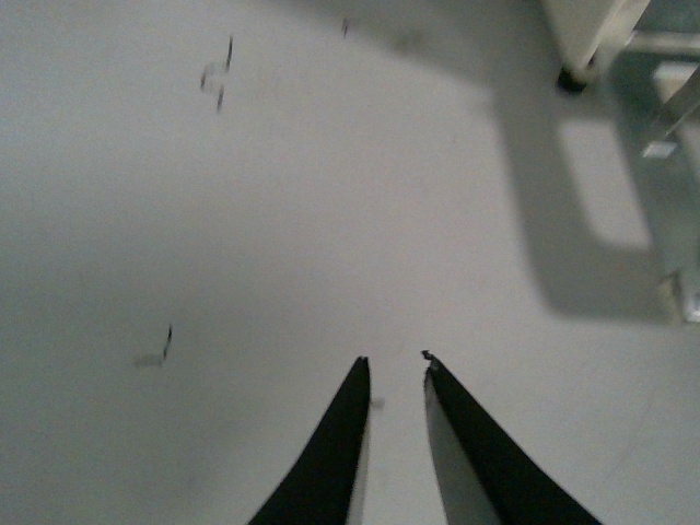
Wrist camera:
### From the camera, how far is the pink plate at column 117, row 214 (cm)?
Can't see any pink plate

### Estimate depth: pixel column 72, row 502. Report lengths in cm.
Around 15.1cm

### Find the distance between pixel column 501, row 194 and the camera. Report lengths in cm.
Around 23.0cm

